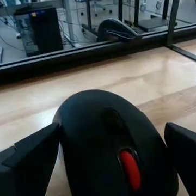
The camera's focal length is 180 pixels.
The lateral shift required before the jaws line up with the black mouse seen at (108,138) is 0.4 centimetres left.
